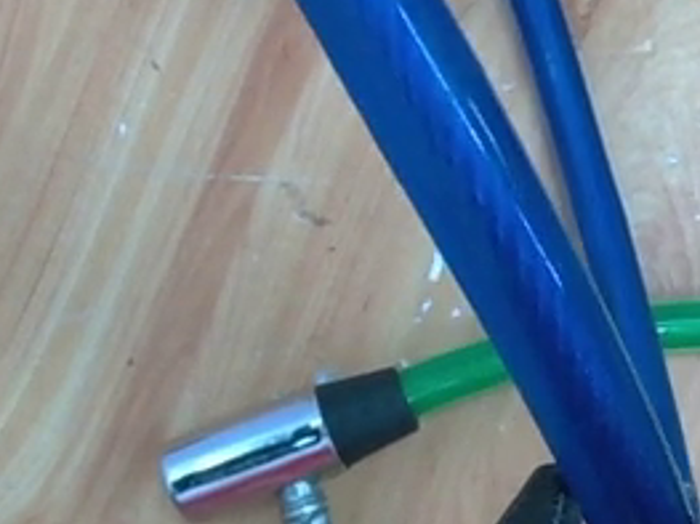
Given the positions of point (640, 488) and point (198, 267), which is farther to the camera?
point (198, 267)

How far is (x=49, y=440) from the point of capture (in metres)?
0.307

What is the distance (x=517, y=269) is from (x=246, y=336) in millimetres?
195

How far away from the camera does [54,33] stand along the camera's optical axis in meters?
0.318

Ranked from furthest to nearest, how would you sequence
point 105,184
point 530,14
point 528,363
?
1. point 105,184
2. point 530,14
3. point 528,363

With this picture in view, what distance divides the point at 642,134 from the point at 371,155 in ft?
0.227

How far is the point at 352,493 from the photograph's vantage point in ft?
0.967

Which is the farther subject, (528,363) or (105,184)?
(105,184)

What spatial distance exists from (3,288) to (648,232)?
15.9 centimetres

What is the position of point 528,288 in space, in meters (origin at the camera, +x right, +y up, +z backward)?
(0.017, -0.002, -0.113)

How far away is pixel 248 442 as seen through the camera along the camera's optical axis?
0.282m

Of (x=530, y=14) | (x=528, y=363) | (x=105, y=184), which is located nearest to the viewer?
(x=528, y=363)

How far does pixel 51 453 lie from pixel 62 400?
0.043 ft

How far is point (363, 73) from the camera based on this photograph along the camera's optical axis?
0.110 metres

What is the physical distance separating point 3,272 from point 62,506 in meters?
0.059

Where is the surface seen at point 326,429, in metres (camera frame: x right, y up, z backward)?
(-0.005, -0.040, -0.280)

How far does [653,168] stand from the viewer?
0.293m

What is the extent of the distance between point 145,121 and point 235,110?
0.072ft

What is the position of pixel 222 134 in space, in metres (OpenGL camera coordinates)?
(-0.029, 0.031, -0.309)

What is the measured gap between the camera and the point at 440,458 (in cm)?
29.3

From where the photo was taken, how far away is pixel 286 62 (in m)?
0.309

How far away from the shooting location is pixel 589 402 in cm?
11.7

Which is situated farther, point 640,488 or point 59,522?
point 59,522
